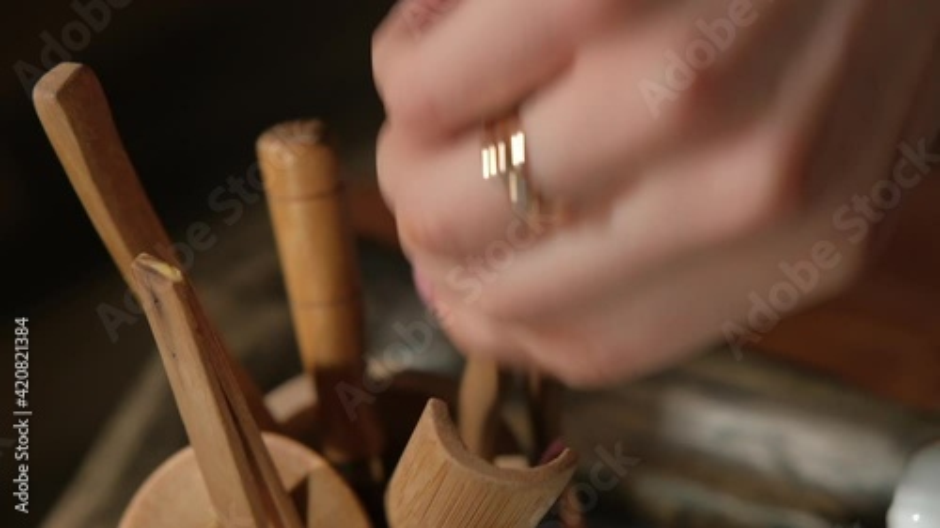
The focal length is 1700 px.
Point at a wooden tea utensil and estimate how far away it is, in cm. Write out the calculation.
Position in the image: (108, 179)
Edge pixels: (47, 74), (262, 427)
Size in the image = √((262 − 47)² + (427 − 74)²) = 413 px
Actual size ≈ 9.5 cm
Depth = focal length × actual size / size in the image = 1700 × 9.5 / 413 = 39.1 cm
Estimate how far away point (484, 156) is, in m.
0.336
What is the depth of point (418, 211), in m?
0.349
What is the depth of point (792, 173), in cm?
32.6
